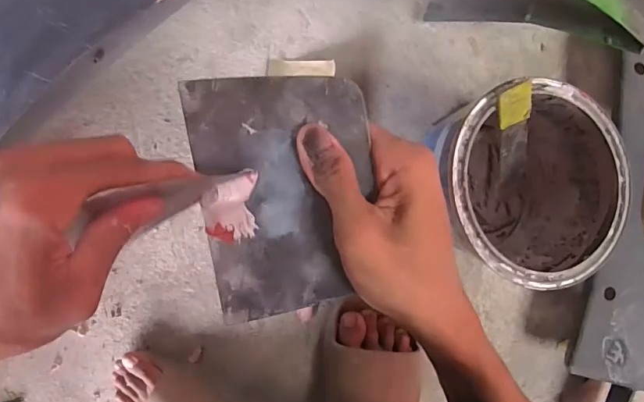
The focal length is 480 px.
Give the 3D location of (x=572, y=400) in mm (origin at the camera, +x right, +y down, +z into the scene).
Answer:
(365, 255, 570)

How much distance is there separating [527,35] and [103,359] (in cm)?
69.6

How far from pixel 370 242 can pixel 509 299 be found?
413 mm

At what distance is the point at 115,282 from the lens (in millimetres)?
564

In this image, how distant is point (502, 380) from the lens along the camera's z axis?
0.266 m

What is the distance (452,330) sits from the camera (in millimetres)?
240

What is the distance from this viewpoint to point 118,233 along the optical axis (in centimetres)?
20.1

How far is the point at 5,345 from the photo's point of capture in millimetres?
161

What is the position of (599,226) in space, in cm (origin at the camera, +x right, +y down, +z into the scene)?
(25.7, 1.1, 39.2)

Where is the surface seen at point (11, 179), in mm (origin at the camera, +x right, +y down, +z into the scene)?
(-116, -13, 157)

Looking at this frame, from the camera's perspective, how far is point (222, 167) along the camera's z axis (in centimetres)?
26.2

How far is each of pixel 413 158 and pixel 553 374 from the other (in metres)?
0.482

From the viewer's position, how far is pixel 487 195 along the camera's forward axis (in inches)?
21.57

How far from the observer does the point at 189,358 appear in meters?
0.557

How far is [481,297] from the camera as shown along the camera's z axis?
1.832ft
